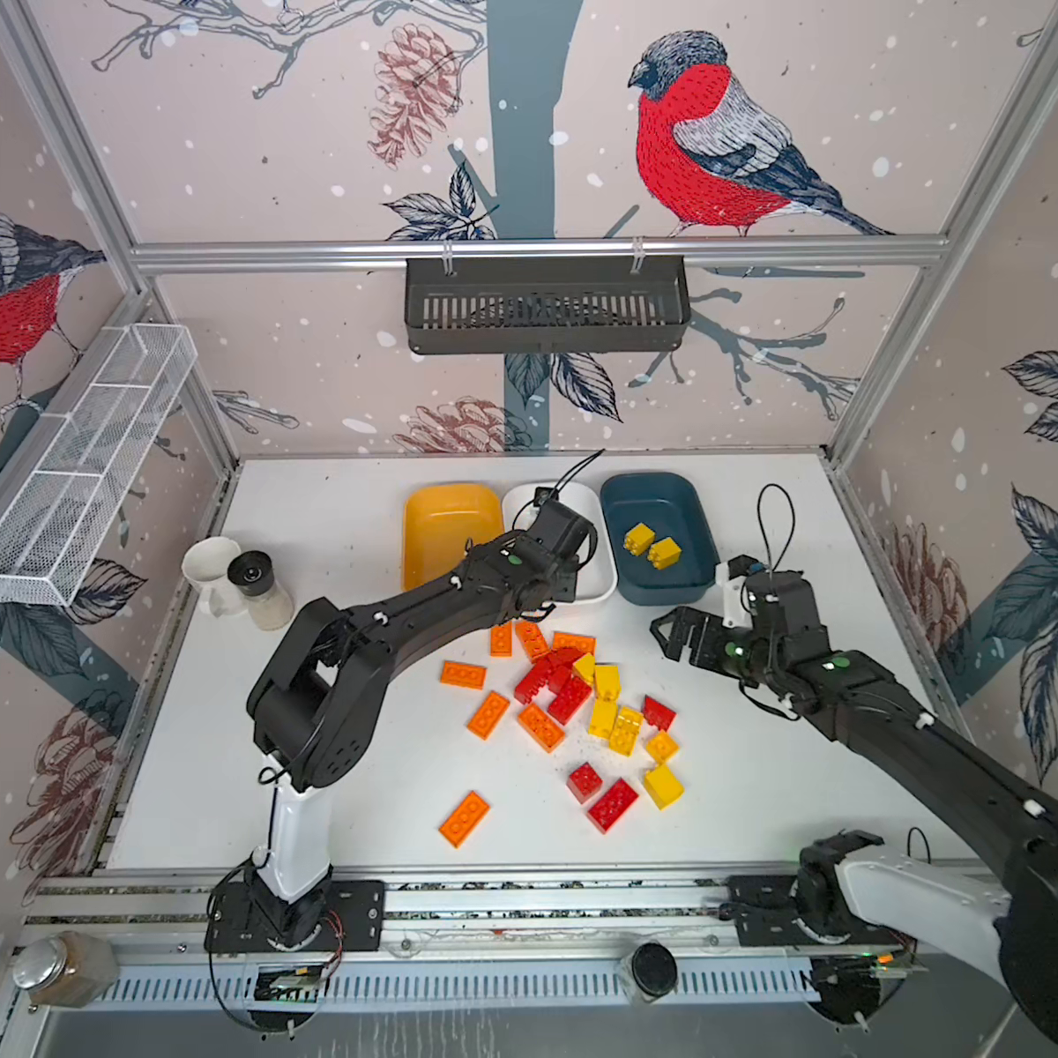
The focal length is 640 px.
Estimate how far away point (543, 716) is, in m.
0.894
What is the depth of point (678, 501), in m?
1.124
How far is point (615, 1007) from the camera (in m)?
0.699
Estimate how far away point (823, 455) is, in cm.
125.5
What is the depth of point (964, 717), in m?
0.943
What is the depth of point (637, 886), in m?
0.778
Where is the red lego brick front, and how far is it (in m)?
(605, 812), 0.814 m
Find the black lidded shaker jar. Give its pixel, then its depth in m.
(252, 569), 0.930 m
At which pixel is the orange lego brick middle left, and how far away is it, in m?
(488, 712), 0.902 m
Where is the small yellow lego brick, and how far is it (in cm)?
(663, 746), 86.9 cm
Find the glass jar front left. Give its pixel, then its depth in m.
(65, 969), 0.637 m
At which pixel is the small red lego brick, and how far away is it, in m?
(583, 781), 0.812 m
